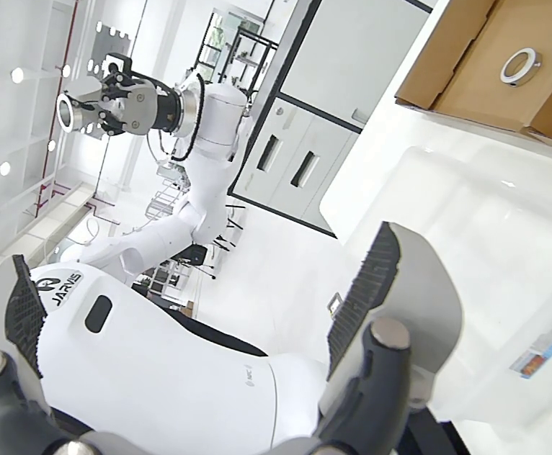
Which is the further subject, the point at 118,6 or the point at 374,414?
the point at 118,6

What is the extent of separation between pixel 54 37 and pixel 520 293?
21.823 ft

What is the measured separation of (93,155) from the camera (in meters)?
5.945

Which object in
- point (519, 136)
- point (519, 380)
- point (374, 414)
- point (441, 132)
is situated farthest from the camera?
point (441, 132)

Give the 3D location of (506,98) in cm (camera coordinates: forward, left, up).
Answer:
(51.7, -30.7, 17.3)

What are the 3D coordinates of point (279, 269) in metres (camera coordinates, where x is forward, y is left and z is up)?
(3.345, 0.017, -0.410)

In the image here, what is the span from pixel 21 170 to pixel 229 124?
246.01 inches

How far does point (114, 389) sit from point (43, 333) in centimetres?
10.1

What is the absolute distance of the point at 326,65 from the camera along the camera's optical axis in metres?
1.043

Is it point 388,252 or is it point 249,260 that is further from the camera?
point 249,260

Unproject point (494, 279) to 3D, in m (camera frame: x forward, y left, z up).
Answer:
(0.431, -0.243, -0.060)

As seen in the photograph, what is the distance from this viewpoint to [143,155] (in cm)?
601.9

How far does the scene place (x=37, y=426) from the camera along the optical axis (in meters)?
0.060

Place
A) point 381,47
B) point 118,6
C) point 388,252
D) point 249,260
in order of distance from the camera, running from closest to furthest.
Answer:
point 388,252
point 381,47
point 249,260
point 118,6

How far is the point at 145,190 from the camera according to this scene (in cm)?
615.9

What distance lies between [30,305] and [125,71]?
1.678ft

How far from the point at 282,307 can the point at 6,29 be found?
16.000 feet

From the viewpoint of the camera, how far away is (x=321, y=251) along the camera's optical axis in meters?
2.680

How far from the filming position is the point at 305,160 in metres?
1.151

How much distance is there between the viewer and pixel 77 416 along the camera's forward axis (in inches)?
12.15

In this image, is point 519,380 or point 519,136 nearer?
point 519,380

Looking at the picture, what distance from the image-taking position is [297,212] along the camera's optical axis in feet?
4.116

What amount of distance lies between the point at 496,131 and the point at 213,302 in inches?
168.96
